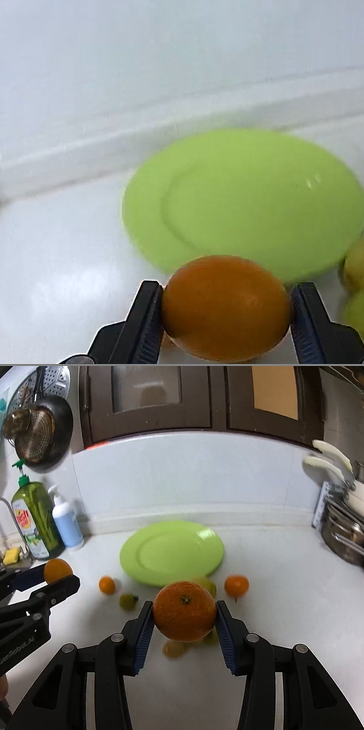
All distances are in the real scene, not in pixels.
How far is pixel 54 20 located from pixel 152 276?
9.76 inches

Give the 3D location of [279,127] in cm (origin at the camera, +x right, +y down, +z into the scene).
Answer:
(11.8, -6.7, 47.0)

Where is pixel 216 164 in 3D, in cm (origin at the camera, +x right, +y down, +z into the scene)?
(3.6, -1.8, 41.0)

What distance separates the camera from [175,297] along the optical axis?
0.346 feet

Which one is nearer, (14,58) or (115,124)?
(14,58)

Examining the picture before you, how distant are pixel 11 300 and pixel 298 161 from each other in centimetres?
30.5

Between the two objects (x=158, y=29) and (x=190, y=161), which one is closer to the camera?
(x=158, y=29)

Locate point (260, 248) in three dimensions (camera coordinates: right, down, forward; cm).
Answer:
(6.4, 5.4, 31.4)

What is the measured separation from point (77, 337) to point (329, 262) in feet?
0.640

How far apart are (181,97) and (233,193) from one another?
12.6 centimetres

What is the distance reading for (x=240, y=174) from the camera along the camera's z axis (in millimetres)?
398

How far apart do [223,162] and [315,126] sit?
0.488 feet

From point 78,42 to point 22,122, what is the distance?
100 millimetres

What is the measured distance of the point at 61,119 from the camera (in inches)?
15.62

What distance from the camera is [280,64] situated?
0.441 m

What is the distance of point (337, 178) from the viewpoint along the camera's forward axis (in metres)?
0.362

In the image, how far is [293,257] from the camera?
0.295 m

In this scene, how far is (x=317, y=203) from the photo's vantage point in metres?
0.347

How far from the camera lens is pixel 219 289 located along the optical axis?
101mm

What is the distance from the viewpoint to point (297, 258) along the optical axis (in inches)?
11.48

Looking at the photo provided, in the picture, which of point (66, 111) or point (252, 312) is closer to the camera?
point (252, 312)

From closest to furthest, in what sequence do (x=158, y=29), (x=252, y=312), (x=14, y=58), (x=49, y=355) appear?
1. (x=252, y=312)
2. (x=49, y=355)
3. (x=14, y=58)
4. (x=158, y=29)

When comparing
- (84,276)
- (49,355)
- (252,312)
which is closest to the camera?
(252,312)
